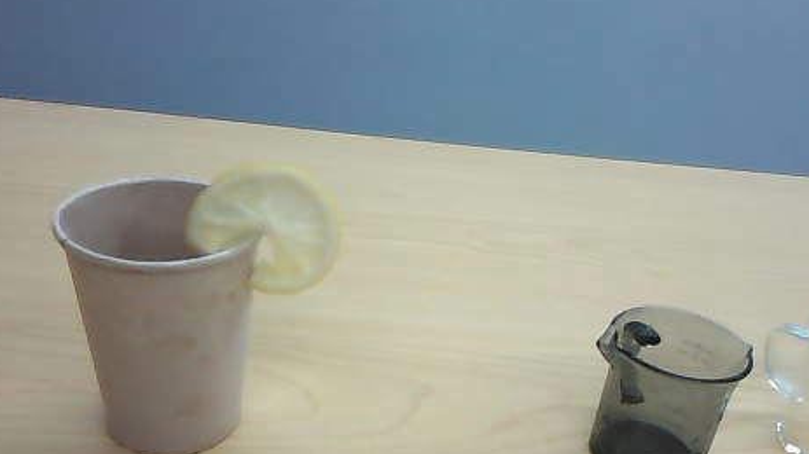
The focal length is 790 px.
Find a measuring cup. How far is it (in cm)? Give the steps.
Location: (685, 392)
Edges: (608, 371), (717, 425)
Size in pixels = √((717 - 608)² + (425 - 371)²) = 122 px
Actual size ≈ 4.9 cm
Distance = focal length · actual size / size in pixels = 790 · 4.9 / 122 = 31.7 cm
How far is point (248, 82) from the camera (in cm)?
68.5
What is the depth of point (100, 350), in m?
0.295
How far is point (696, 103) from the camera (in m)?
0.720
